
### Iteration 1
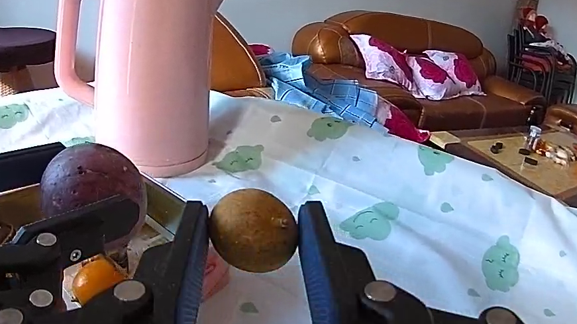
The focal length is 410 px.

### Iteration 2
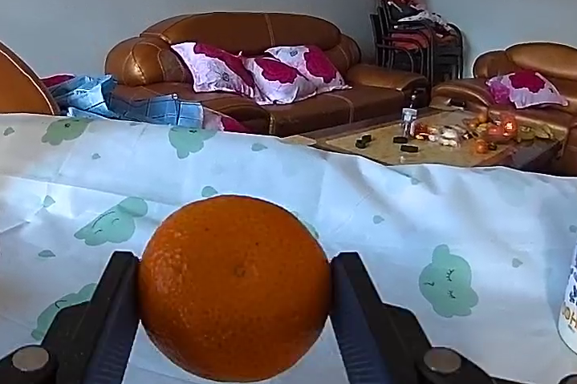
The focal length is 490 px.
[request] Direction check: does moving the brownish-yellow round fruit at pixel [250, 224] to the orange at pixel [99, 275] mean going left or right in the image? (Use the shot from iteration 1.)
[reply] left
